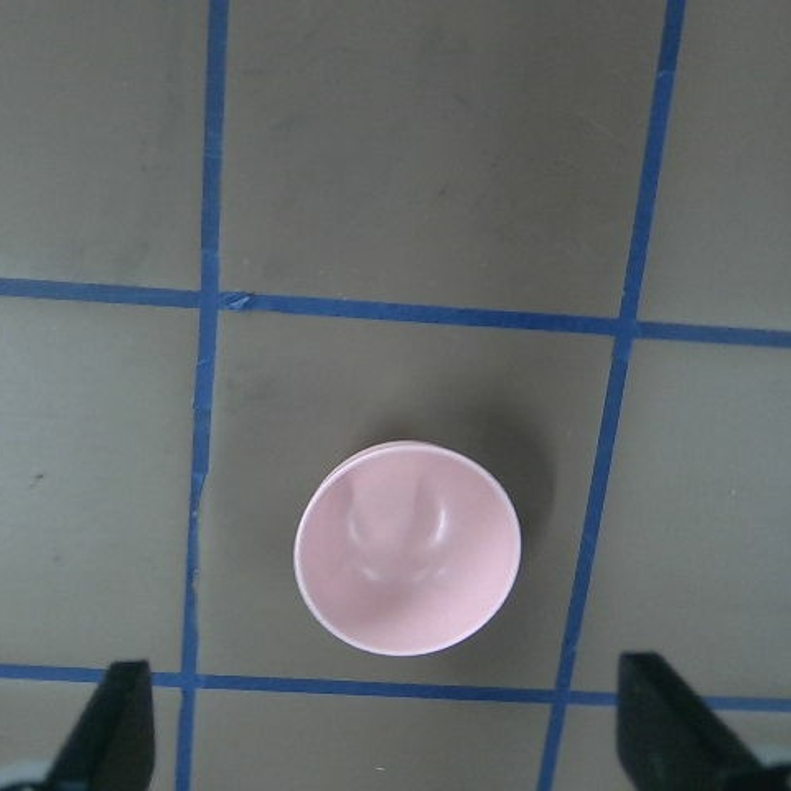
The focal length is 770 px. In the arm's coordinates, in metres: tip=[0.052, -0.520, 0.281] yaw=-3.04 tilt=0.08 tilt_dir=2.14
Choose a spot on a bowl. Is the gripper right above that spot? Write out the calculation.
Bowl: pixel (409, 534)
Spot straight below the gripper: (330, 415)
Error right in the image ~ 0.045 m
Error up in the image ~ -0.075 m
Image right, in the arm's axes = (cos(yaw), sin(yaw)) = (cos(-3.04), sin(-3.04)) = (-0.995, -0.101)
Image up, in the arm's axes = (-sin(yaw), cos(yaw)) = (0.101, -0.995)
Move = error right * image right + error up * image up = 0.045 * (-0.995, -0.101) + (-0.075) * (0.101, -0.995) = (-0.052, 0.070) m
Target = tip + move = (0.052, -0.520) + (-0.052, 0.070) = (0.000, -0.450) m
Length of the move = sqrt((-0.052)**2 + 0.070**2) = 0.087 m
Lined up (within 0.02 m)? 0.087 >= 0.02, so no
